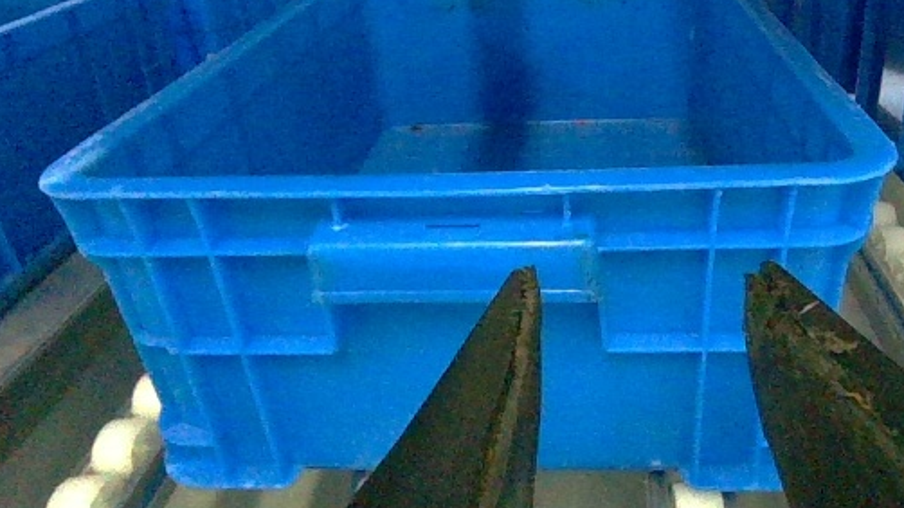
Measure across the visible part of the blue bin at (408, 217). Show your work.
Real size ≈ 29.9 cm
Edges: (65, 216), (870, 219)
Size in the image = sqrt((870 - 65)^2 + (219 - 216)^2) = 805 px
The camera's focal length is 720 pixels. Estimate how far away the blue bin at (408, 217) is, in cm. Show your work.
Depth = focal length * real size / size in the image = 720 * 29.9 / 805 = 26.7 cm
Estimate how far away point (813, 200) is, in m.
0.251
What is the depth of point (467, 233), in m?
0.252
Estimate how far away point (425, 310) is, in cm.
27.5
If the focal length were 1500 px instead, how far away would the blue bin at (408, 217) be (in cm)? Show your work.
Depth = focal length * real size / size in the image = 1500 * 29.9 / 805 = 55.7 cm
